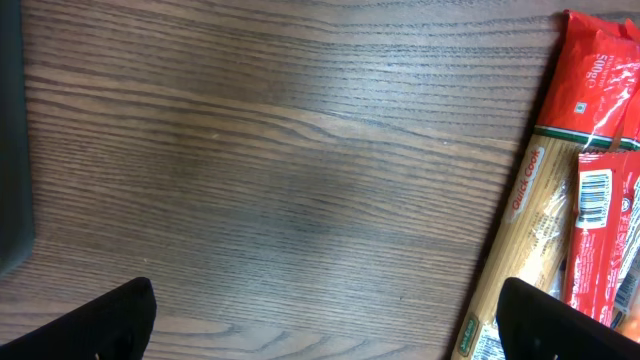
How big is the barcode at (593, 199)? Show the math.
Actual span ≈ 3.3 cm
Endpoints: (592, 228), (596, 170)
Span in the image = √((596 − 592)² + (228 − 170)²) = 58 px
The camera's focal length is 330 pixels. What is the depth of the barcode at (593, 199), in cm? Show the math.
Distance = focal length × actual span ÷ span in the image = 330 × 3.3 ÷ 58 = 18.8 cm
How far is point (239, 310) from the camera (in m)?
0.238
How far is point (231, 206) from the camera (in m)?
0.216
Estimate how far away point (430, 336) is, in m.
0.249
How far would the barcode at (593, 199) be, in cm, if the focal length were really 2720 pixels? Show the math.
Distance = focal length × actual span ÷ span in the image = 2720 × 3.3 ÷ 58 = 154.8 cm
